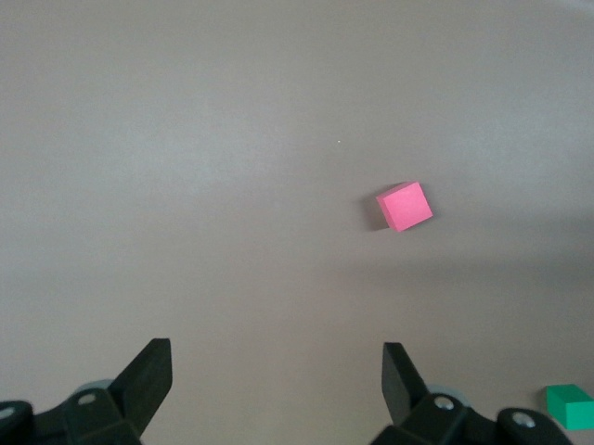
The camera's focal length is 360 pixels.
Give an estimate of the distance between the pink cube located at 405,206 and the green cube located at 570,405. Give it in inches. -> Just about 17.2in.
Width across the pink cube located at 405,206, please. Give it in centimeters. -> Something like 6.8cm.
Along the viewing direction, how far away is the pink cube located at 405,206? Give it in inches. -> 21.9in.
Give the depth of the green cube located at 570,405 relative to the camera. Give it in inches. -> The camera is 23.4in from the green cube located at 570,405.
